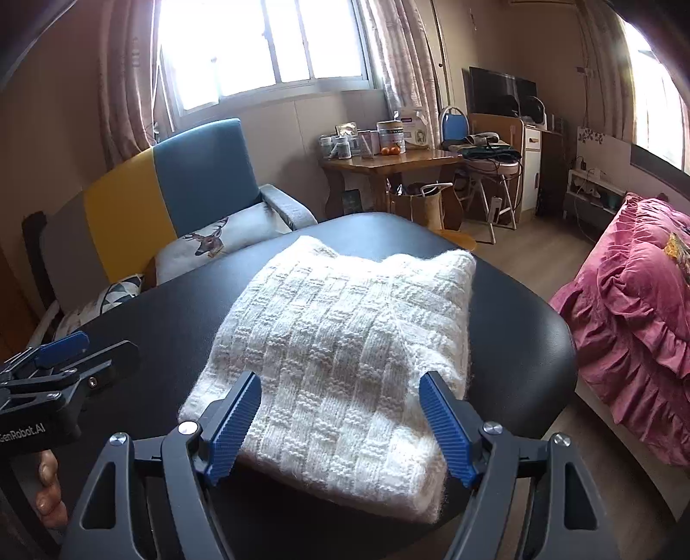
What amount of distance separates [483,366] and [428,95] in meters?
1.50

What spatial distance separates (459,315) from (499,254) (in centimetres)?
141.9

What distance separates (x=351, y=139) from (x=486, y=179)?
85.0 centimetres

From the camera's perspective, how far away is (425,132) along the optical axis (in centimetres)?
111.0

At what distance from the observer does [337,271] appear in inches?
9.93

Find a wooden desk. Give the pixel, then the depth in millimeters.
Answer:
(388, 164), 893 millimeters

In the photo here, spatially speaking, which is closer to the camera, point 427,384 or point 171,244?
point 427,384

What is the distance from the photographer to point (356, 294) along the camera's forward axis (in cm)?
21.9

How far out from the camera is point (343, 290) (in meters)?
0.23

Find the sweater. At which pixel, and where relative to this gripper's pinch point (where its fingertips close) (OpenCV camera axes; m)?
(345, 336), offset (0.003, -0.010, 0.059)

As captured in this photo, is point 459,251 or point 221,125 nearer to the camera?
point 459,251

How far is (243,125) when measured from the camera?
102.4 centimetres

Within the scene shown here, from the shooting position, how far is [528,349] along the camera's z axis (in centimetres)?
23.2

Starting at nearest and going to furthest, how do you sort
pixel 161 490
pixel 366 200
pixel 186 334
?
pixel 161 490 → pixel 186 334 → pixel 366 200

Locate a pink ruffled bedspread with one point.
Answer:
(638, 310)

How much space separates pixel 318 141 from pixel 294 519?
1.46 metres

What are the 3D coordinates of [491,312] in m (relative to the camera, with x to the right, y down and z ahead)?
(0.186, 0.017, 0.286)

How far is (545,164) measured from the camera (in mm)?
1443

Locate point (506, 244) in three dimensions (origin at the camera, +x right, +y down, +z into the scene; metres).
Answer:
(1.026, -0.333, 1.371)

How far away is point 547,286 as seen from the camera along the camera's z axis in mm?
1033
